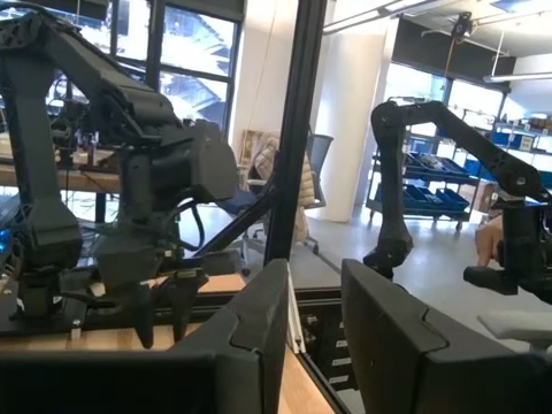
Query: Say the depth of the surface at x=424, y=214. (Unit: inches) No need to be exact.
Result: 197 in.
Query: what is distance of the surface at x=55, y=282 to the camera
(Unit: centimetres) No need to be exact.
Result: 54 cm.
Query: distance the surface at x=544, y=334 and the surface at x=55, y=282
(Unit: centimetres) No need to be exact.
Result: 102 cm.
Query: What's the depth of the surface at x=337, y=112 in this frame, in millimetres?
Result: 4616 mm.
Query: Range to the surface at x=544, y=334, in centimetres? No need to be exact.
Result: 85 cm.
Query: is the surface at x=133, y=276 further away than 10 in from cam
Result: Yes.
